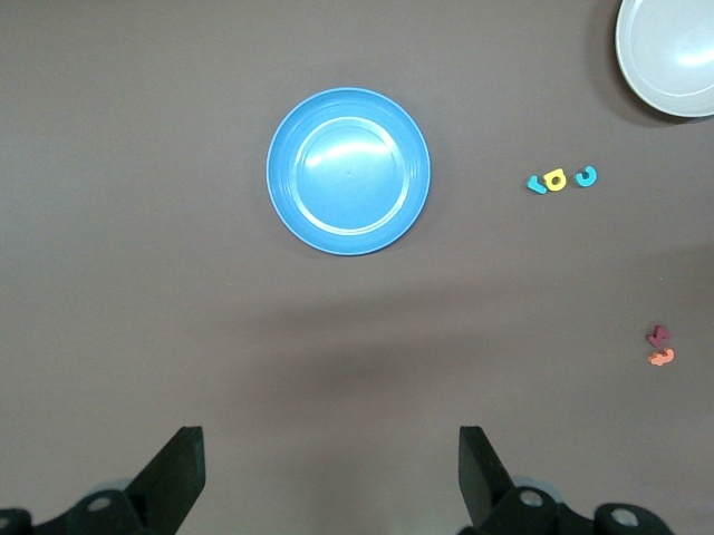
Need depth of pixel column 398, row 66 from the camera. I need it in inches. 20.6
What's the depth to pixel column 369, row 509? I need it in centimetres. 62.0
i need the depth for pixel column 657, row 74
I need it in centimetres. 51.7
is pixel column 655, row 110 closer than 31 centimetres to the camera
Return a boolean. false
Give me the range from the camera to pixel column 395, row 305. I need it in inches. 22.5
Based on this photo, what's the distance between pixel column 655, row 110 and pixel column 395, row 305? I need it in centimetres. 40.4
